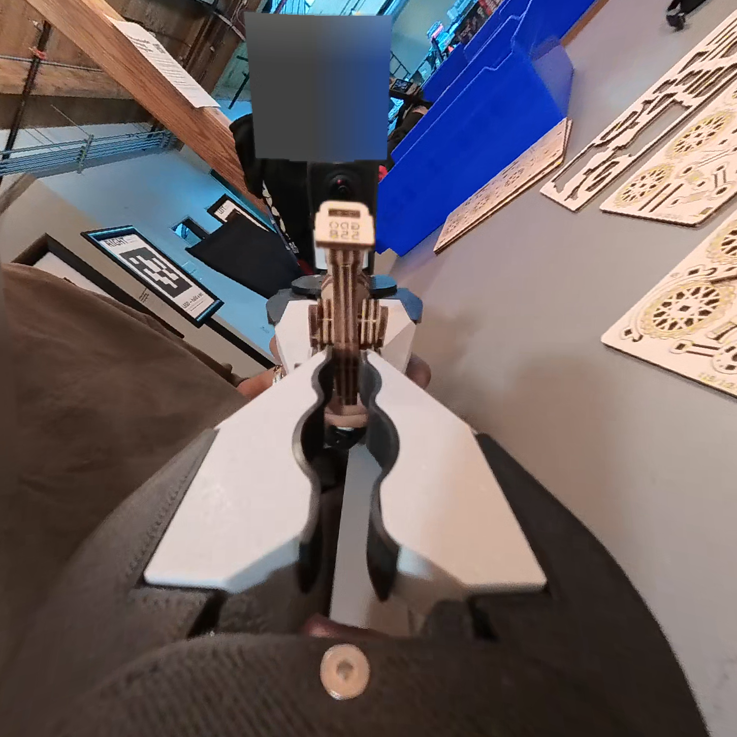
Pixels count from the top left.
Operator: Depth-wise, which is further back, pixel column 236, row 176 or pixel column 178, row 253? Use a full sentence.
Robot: Of pixel column 236, row 176 and pixel column 178, row 253, the more distant from the viewpoint is pixel column 178, row 253.
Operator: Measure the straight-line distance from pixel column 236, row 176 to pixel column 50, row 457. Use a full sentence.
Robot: Between pixel column 236, row 176 and pixel column 50, row 457, the distance is 1962mm.
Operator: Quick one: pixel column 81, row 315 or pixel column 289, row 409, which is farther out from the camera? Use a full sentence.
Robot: When pixel column 289, row 409 and pixel column 81, row 315 are compared by camera distance, the farther is pixel column 81, row 315.
